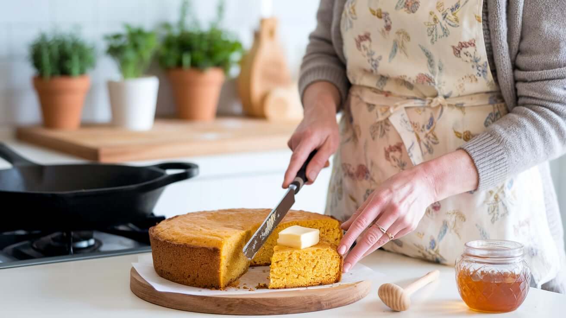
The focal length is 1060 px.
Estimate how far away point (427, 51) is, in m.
1.373
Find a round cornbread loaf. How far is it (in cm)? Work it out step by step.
Position in the image: (222, 244)
Opposite edges: (152, 256), (338, 222)
Apparent size = √((338 - 152)² + (256 - 222)²) = 189 px
Physical size ≈ 22.2 cm
Distance = focal length × physical size / apparent size = 1060 × 22.2 / 189 = 124.5 cm
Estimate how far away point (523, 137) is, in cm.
125.7
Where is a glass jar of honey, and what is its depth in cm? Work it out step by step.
Position in the image: (493, 275)
Opposite edges: (465, 244), (520, 305)
Apparent size = √((520 - 465)² + (305 - 244)²) = 82 px
Physical size ≈ 8.8 cm
Distance = focal length × physical size / apparent size = 1060 × 8.8 / 82 = 113.8 cm
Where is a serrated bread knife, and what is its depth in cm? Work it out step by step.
Position in the image: (277, 212)
Opposite edges: (248, 258), (316, 151)
Apparent size = √((316 - 248)² + (258 - 151)²) = 127 px
Physical size ≈ 15.2 cm
Distance = focal length × physical size / apparent size = 1060 × 15.2 / 127 = 126.9 cm
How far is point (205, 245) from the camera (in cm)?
122.8
